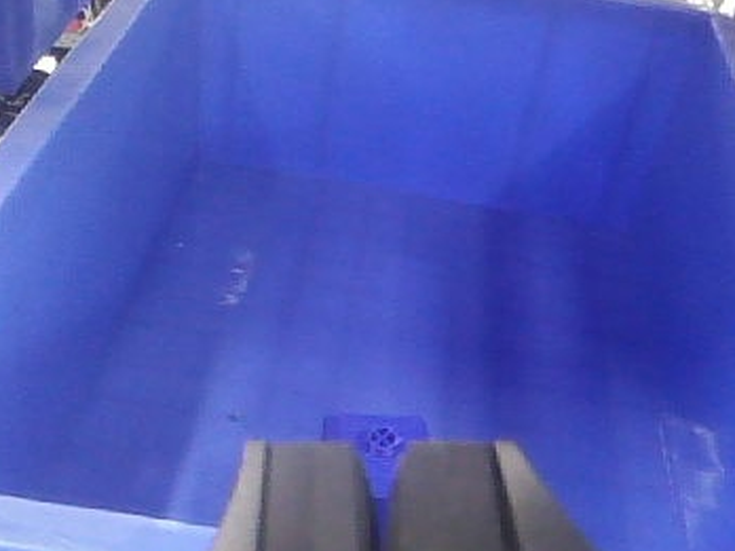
Of the surface at 622,233 and the surface at 385,402, is the latter farther from the camera? Yes or no?
No.

What's the distance to the surface at 687,235 from the camera position (inches)?
23.8 inches.

Is the surface at 683,271 less than 20 inches from the camera? Yes or no?
No.

